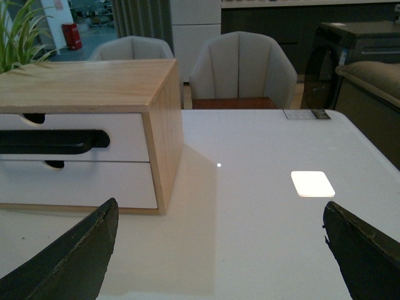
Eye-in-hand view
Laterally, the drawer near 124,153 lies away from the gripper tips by 12.1 cm to the left.
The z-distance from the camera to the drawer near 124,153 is 37.0 cm.
